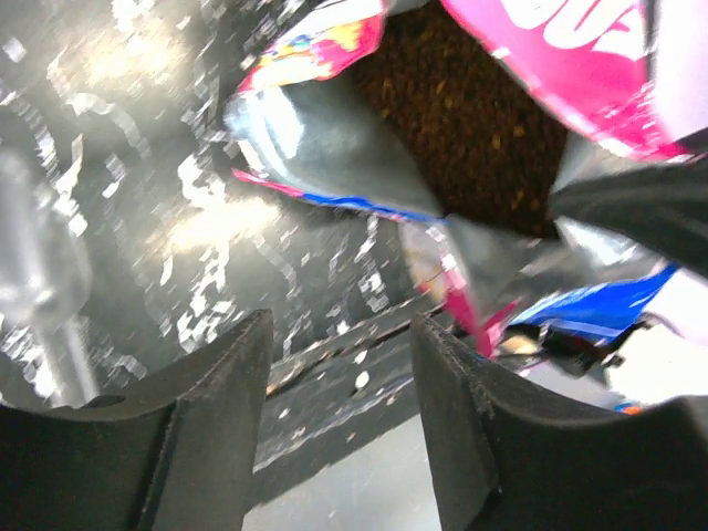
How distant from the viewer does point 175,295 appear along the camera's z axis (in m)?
0.349

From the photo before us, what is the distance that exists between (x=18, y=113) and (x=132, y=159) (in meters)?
0.068

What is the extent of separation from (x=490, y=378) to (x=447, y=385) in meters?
0.010

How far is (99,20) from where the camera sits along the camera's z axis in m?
0.273

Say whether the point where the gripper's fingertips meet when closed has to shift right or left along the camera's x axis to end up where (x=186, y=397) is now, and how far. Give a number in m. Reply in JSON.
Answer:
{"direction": "left", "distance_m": 0.026}

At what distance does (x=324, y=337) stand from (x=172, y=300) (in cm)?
15.0

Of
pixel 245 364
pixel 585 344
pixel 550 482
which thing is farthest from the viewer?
pixel 585 344

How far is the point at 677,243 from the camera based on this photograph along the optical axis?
0.157 metres

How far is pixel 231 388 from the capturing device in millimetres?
94

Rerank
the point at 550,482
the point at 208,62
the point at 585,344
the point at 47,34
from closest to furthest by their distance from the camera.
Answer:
the point at 550,482 < the point at 47,34 < the point at 208,62 < the point at 585,344

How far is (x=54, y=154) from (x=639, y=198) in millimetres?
328

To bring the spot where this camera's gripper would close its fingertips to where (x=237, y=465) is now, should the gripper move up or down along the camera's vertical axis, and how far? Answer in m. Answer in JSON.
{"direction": "down", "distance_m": 0.028}

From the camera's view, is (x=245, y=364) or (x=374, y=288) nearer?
(x=245, y=364)

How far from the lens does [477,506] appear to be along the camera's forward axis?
0.075 m

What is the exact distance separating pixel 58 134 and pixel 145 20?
9.5 cm

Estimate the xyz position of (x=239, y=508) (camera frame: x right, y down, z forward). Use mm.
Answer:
(-25, 57, 103)

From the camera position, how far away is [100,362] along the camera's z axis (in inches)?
13.28

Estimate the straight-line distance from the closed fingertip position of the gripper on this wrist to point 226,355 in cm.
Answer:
5.6

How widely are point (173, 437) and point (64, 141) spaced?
296mm

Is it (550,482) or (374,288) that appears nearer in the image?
(550,482)

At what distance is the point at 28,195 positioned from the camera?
11.18 inches

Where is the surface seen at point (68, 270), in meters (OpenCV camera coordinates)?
(-0.199, 0.001, 0.308)

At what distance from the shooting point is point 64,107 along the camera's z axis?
10.98 inches

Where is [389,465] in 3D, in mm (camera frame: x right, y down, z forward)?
(54, 242, 532)

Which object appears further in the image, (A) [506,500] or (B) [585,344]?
(B) [585,344]

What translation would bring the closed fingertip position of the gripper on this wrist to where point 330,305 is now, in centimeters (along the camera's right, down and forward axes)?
(-1.3, 1.8, 27.2)

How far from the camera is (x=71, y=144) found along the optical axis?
11.27 inches
